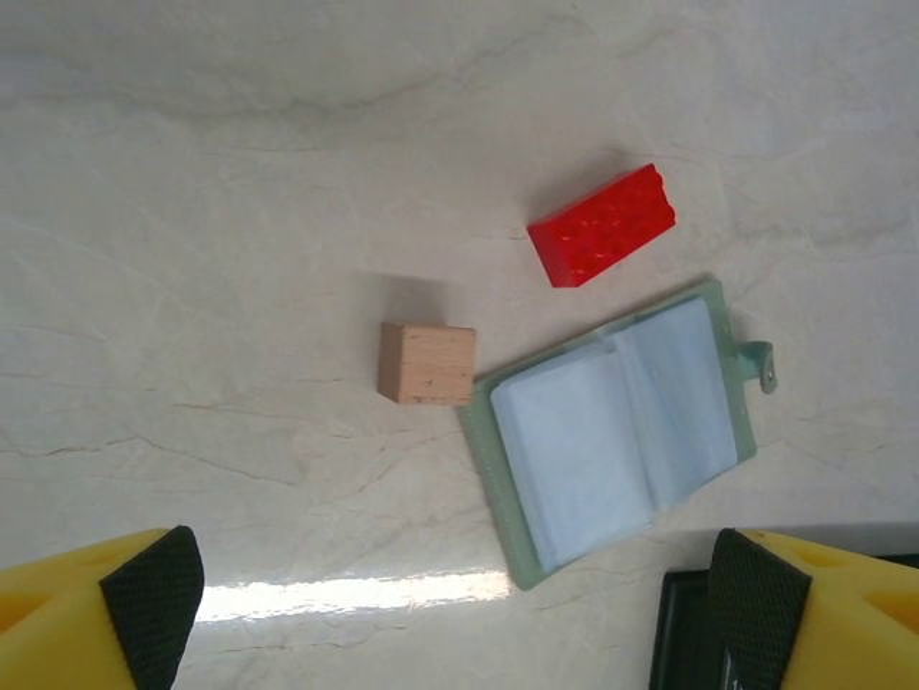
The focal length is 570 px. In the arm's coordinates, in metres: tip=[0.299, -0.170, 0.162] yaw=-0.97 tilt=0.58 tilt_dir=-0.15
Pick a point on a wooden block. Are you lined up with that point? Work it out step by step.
Wooden block: pixel (425, 360)
Where the gripper would land: (304, 423)
Gap right in the image ≈ 0.040 m
Gap up in the image ≈ 0.026 m
Image right, in the arm's axes = (cos(yaw), sin(yaw)) = (cos(-0.97), sin(-0.97)) = (0.565, -0.825)
Image up, in the arm's axes = (-sin(yaw), cos(yaw)) = (0.825, 0.565)
Move = gap right × image right + gap up × image up = 0.040 × (0.565, -0.825) + 0.026 × (0.825, 0.565) = (0.044, -0.018) m
Target = tip + move = (0.299, -0.170) + (0.044, -0.018) = (0.343, -0.188) m
Distance to move = √(0.044² + (-0.018)²) = 0.048 m
Lined up (within 0.02 m)? 0.048 ≥ 0.02, so no
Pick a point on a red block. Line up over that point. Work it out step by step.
Red block: pixel (598, 230)
Where the gripper would land: (304, 423)
Gap right in the image ≈ 0.124 m
Gap up in the image ≈ 0.080 m
Image right, in the arm's axes = (cos(yaw), sin(yaw)) = (cos(-0.97), sin(-0.97)) = (0.565, -0.825)
Image up, in the arm's axes = (-sin(yaw), cos(yaw)) = (0.825, 0.565)
Move = gap right × image right + gap up × image up = 0.124 × (0.565, -0.825) + 0.080 × (0.825, 0.565) = (0.136, -0.057) m
Target = tip + move = (0.299, -0.170) + (0.136, -0.057) = (0.435, -0.227) m
Distance to move = √(0.136² + (-0.057)²) = 0.147 m
Lined up before moving (within 0.02 m)? 0.147 ≥ 0.02, so no
